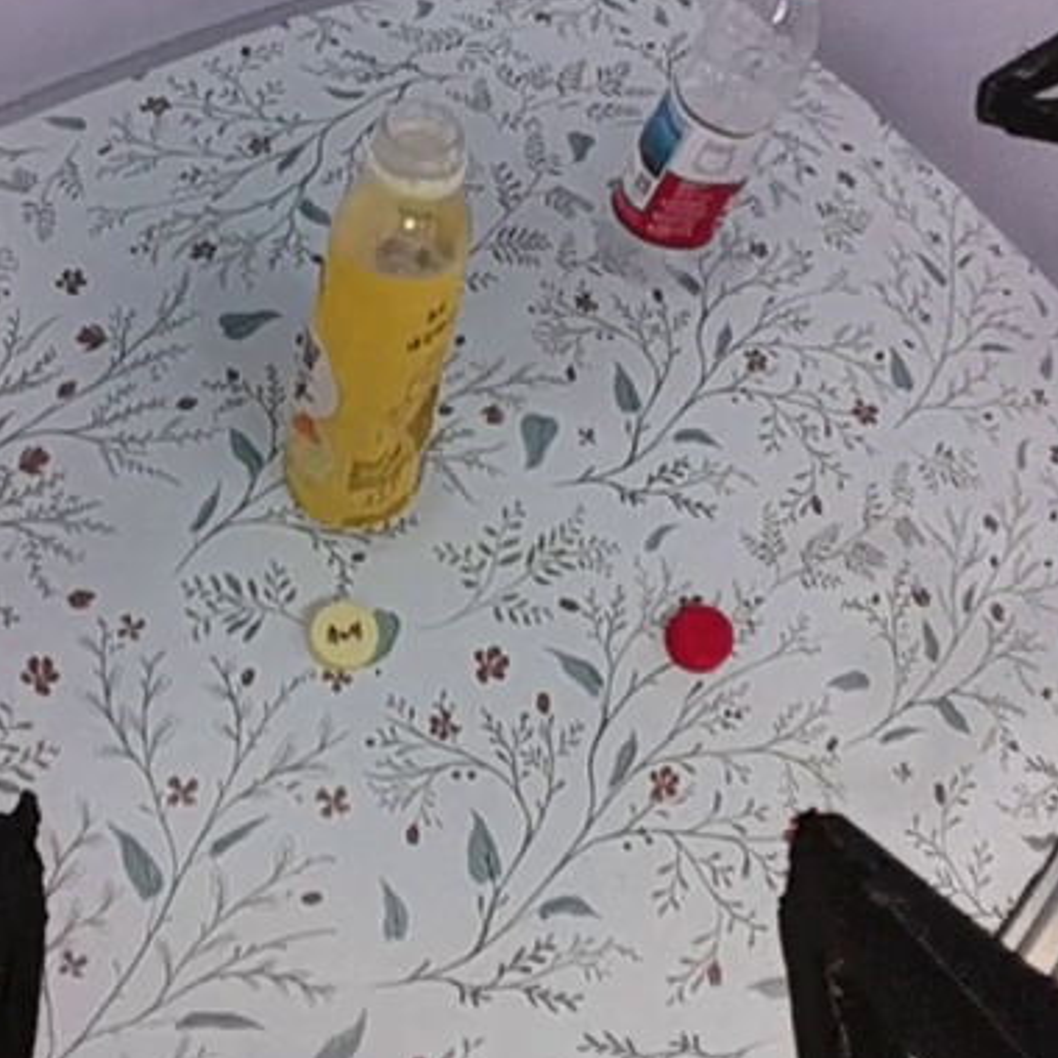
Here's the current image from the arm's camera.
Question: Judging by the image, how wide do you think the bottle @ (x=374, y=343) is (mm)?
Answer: My estimate is 48 millimetres.

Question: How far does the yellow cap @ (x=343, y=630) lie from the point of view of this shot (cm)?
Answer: 39.8 centimetres from the camera.

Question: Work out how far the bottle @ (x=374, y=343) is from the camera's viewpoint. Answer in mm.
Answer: It's 317 millimetres away.

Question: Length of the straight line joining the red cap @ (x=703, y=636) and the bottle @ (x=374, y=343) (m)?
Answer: I get 0.223 metres.

